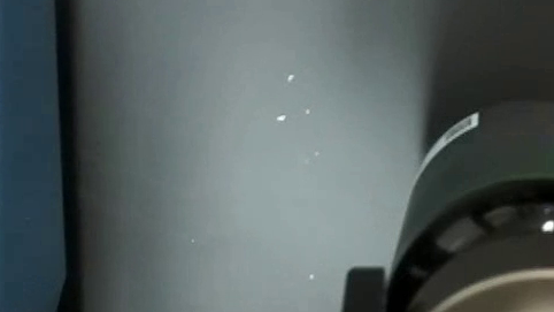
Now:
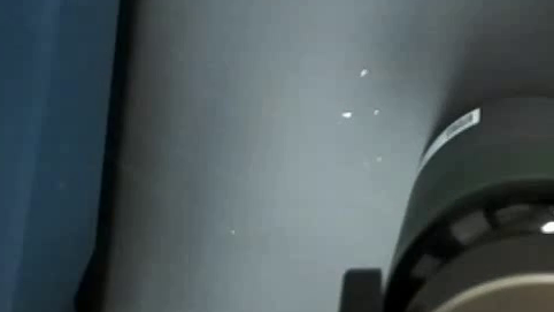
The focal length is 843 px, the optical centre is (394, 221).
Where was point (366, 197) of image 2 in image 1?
[311, 192]
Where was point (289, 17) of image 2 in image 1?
[215, 37]
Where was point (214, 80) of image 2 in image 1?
[155, 103]
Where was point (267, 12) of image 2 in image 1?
[195, 34]
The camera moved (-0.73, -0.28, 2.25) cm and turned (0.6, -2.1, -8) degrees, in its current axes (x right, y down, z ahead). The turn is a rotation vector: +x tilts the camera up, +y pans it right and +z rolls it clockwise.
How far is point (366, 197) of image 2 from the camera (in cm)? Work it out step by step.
In image 1: (311, 192)
Lens distortion: small
Corrected for the turn = (311, 192) rotated by (-0.6, 2.1, 8) degrees = (346, 192)
Parallax in x = 346 - 366 = -20 px
Pixels from centre = 346 - 394 = -48 px
Depth = (focal length × move right - pixels from centre × move ahead) / parallax = (843 × (-0.73) - (-48) × 2.25) / (-20) = (-615.39 - (-108)) / (-20) = -507.39 / (-20) = 25.4 cm
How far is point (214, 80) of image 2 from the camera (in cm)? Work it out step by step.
In image 1: (155, 103)
Lens distortion: small
Corrected for the turn = (155, 103) rotated by (-0.6, 2.1, 8) degrees = (206, 83)
Parallax in x = 206 - 214 = -8 px, too small to triangulate
Depth by eye ≈ 25.0 cm
